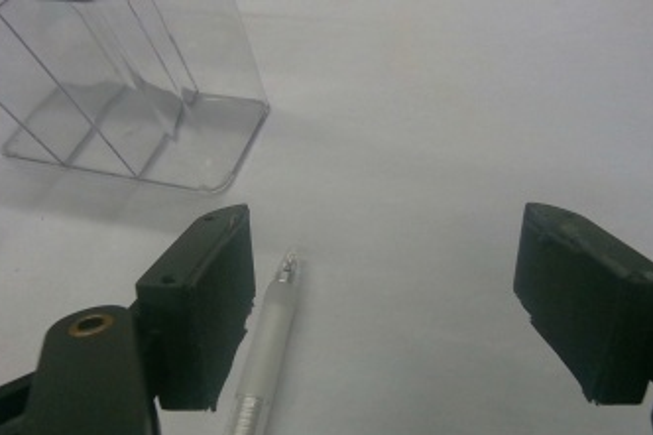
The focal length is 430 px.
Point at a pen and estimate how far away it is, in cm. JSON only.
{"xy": [264, 374], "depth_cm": 13.9}
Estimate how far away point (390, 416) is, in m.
0.133
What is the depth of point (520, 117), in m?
0.194
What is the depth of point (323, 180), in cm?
18.4
